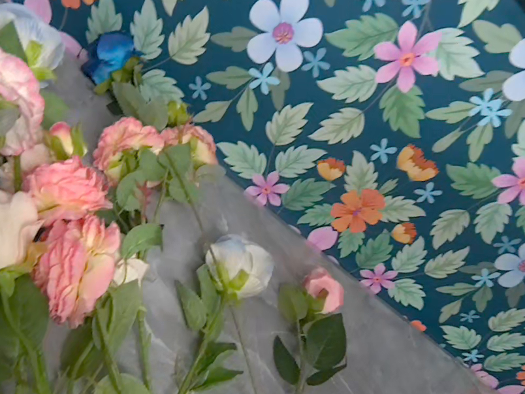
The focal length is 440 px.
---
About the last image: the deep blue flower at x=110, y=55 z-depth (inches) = 19
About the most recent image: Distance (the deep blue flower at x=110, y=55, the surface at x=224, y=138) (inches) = 8
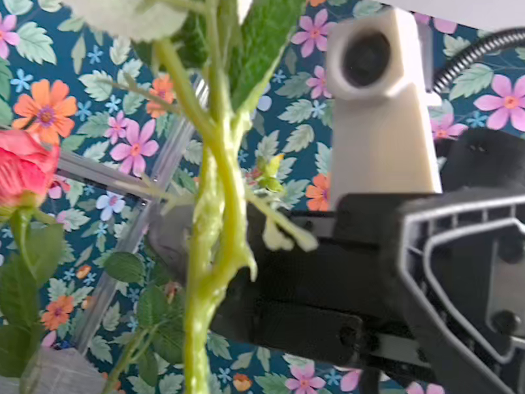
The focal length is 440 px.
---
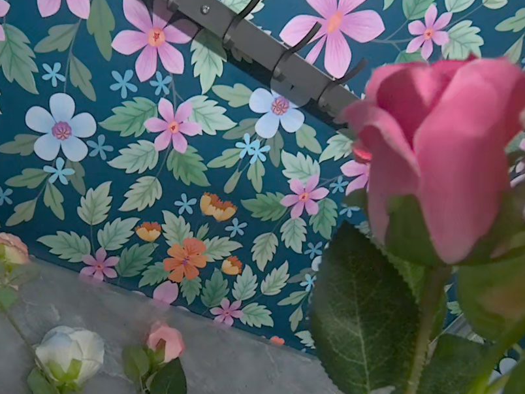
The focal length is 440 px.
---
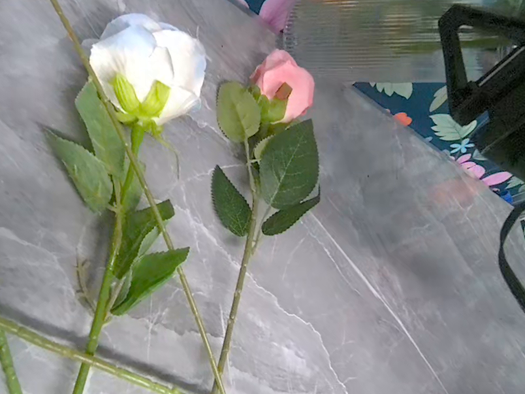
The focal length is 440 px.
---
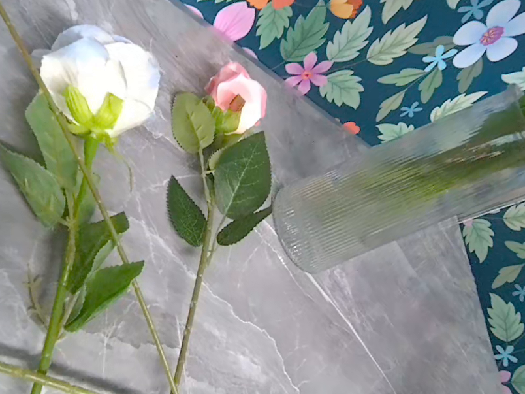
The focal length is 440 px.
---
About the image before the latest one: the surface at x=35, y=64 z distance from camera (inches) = 10
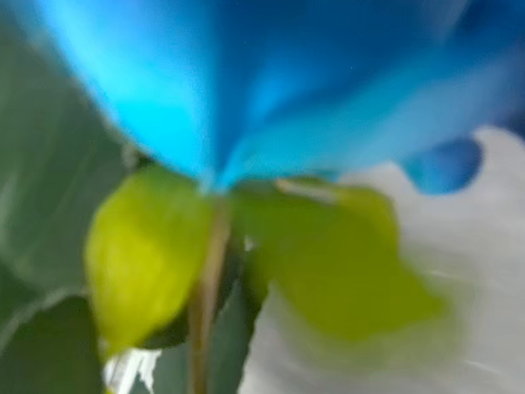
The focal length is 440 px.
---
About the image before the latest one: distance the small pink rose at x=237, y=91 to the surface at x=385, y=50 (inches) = 10
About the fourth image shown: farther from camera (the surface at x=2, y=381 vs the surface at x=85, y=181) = surface at x=85, y=181
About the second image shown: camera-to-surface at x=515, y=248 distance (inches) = 6
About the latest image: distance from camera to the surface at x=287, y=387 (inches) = 5
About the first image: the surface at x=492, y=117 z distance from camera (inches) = 23
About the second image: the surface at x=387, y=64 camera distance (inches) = 8
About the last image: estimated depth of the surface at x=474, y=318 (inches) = 5
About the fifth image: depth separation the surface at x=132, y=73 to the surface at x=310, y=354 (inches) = 5
